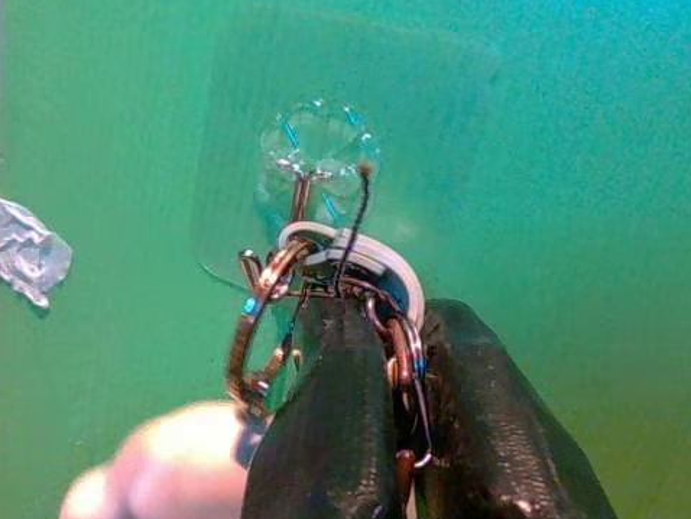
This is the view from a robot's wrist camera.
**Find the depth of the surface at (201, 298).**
131 mm from the camera.

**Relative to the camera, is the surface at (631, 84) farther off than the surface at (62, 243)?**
nope

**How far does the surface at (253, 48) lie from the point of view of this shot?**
Depth: 115 mm.

